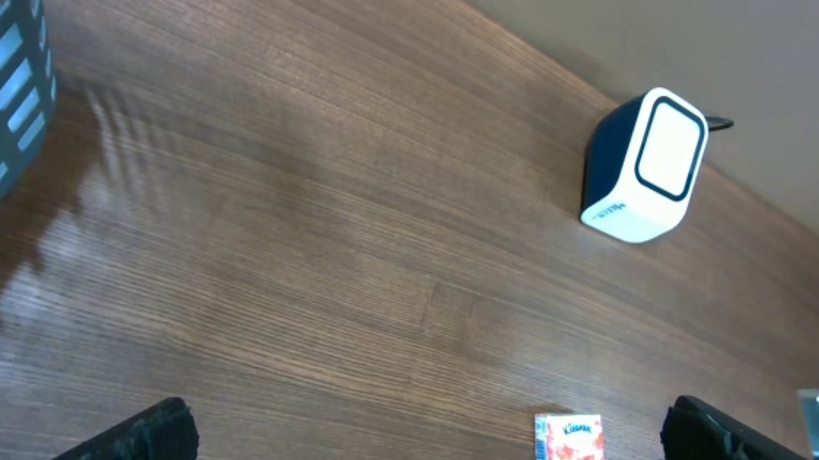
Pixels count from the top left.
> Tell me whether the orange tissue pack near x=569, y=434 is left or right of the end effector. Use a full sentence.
With respect to the fingers, the orange tissue pack near x=569, y=434 is located on the right.
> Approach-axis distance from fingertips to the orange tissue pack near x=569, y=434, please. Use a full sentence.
Only counting the approach direction, the orange tissue pack near x=569, y=434 is forward of the fingertip plane by 20.8 cm.
